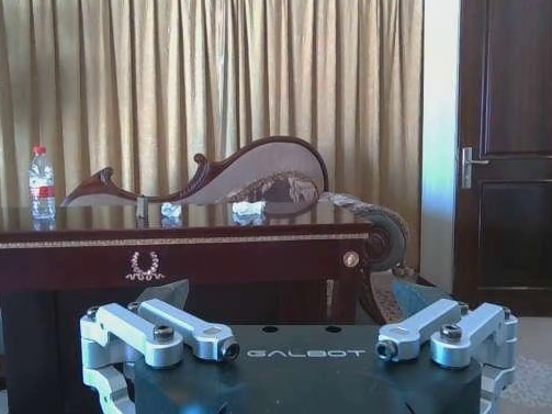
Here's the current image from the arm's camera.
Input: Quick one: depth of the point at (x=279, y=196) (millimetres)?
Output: 2445 mm.
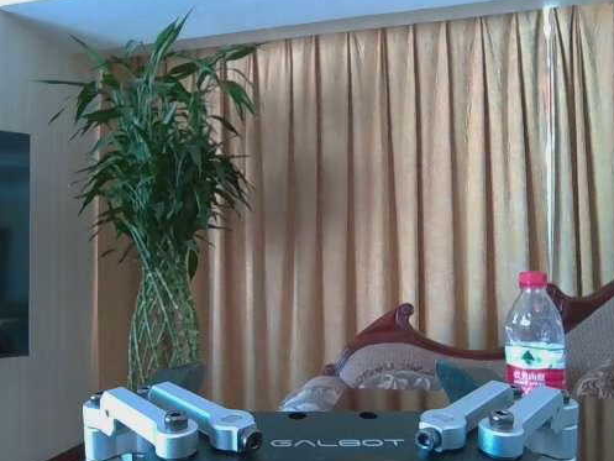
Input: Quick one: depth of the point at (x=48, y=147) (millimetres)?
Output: 2499 mm.
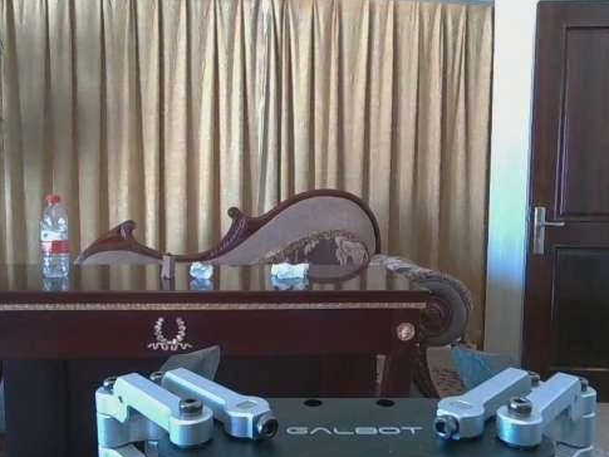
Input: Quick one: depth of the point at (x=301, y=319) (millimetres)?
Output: 1113 mm.
